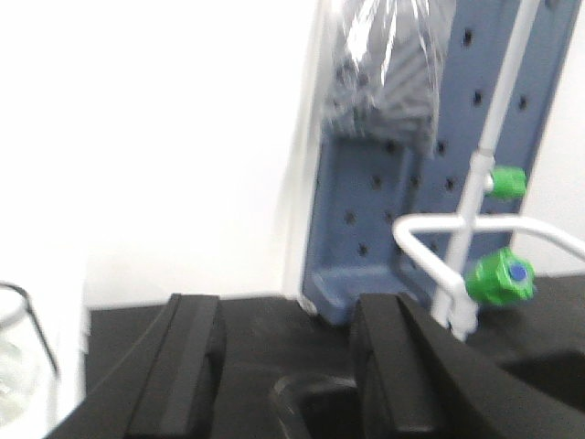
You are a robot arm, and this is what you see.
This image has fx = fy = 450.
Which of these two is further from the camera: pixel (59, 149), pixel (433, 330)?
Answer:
Pixel (59, 149)
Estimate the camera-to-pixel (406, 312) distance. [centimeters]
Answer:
10.3 cm
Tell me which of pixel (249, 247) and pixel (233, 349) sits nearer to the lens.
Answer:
Pixel (233, 349)
